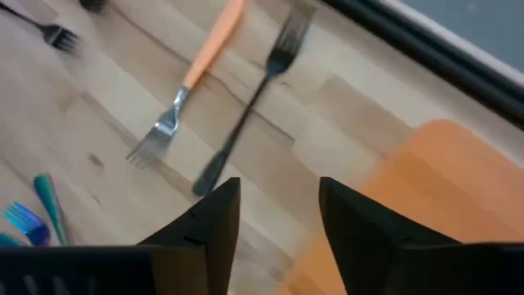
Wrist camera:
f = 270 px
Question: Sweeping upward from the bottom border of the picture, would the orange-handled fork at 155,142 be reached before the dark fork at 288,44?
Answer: Yes

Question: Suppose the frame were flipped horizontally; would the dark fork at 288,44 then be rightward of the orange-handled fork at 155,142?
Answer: No

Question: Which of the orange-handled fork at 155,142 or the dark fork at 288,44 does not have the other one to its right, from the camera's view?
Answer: The dark fork

